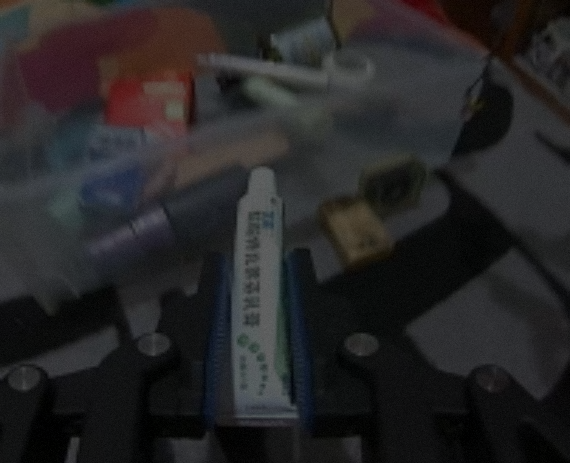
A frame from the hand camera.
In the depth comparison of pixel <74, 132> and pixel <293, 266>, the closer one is pixel <293, 266>.
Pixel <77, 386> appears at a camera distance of 7.4 centimeters.
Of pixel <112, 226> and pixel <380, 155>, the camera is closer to pixel <112, 226>.
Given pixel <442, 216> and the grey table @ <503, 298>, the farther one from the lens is pixel <442, 216>.
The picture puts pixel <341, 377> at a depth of 8.0 centimeters.
